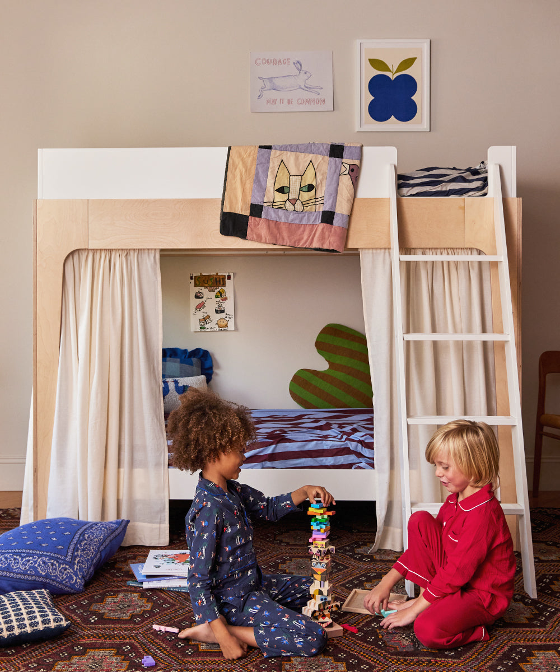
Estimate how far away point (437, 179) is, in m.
2.650
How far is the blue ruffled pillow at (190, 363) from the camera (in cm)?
376.8
